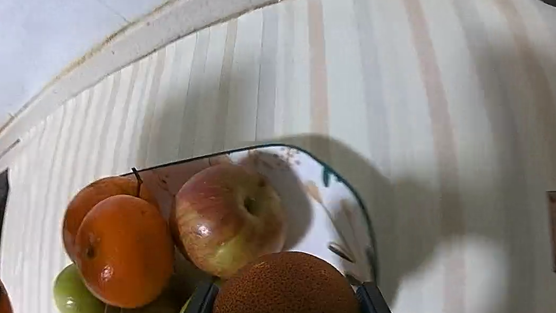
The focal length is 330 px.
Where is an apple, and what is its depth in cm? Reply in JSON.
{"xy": [230, 227], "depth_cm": 16.1}
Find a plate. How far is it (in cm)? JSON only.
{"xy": [350, 211], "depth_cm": 17.6}
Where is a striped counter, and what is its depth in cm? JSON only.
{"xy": [448, 109], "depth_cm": 18.7}
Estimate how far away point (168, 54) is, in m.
0.319
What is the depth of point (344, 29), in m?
0.231
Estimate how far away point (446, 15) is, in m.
0.198
